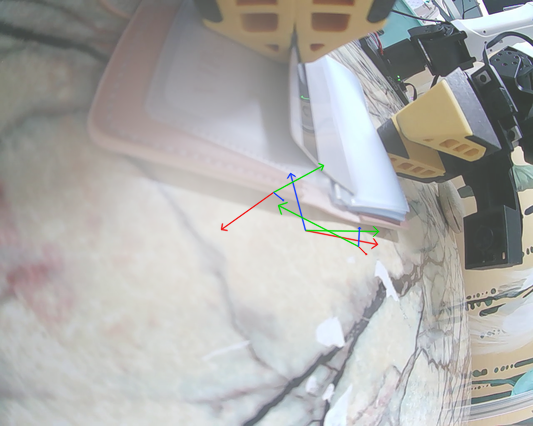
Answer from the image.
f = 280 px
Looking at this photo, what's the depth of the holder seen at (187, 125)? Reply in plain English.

Its depth is about 5.6cm.

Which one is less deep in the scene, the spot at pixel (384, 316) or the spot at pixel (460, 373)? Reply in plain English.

The spot at pixel (384, 316), I think.

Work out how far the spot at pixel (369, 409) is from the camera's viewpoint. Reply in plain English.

Looks like 8.3cm.

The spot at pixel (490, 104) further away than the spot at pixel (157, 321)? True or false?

True.

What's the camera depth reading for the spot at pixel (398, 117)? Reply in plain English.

Estimated at 13.8cm.

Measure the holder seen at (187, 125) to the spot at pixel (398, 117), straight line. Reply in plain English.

Just about 11.9cm.

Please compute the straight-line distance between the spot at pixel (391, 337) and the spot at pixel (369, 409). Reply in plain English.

I'd say 4.1cm.

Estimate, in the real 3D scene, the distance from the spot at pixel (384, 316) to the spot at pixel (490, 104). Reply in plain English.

Around 15.8cm.

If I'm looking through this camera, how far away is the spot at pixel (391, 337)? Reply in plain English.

About 11.6cm.

